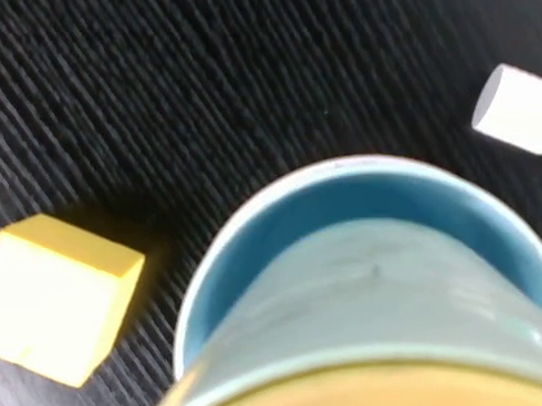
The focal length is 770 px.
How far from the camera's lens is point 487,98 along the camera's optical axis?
0.786 feet

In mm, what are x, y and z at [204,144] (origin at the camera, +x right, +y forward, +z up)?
(-22, 254, 19)

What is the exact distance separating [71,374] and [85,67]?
0.10m

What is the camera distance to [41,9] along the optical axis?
250 millimetres

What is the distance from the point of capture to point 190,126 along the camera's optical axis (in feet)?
0.83

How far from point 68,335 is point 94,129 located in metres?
0.07

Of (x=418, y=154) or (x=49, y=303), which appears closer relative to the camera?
(x=49, y=303)

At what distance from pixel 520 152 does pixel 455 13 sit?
4.9 cm

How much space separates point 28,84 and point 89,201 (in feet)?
0.14

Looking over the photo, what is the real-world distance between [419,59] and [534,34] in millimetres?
37

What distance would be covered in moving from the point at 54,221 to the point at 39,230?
0.046 feet

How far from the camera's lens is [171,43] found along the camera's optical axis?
9.85 inches

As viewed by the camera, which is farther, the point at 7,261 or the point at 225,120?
the point at 225,120

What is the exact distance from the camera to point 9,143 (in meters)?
0.26

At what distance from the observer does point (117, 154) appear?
0.26 metres

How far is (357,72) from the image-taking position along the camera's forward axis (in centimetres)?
24.9

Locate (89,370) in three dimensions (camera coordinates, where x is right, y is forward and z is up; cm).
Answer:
(-5.5, 23.3, -5.1)

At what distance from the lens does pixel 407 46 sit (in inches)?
9.74

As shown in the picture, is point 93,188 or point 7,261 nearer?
point 7,261

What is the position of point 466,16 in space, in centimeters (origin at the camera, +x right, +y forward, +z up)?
(6.1, 24.6, 5.9)

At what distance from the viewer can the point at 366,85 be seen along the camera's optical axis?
24.9 centimetres
